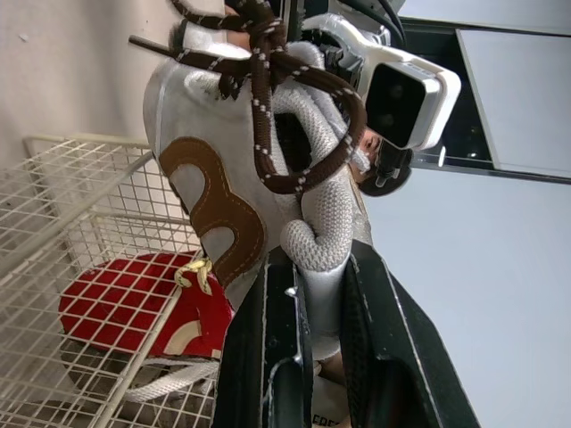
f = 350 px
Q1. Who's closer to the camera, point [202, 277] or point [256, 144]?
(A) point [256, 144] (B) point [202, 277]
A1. (A) point [256, 144]

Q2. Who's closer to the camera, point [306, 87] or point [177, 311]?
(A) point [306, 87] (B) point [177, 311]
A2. (A) point [306, 87]

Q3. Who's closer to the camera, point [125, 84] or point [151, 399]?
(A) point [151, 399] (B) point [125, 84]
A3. (A) point [151, 399]

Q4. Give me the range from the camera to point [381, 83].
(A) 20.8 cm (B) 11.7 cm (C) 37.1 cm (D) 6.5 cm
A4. (A) 20.8 cm

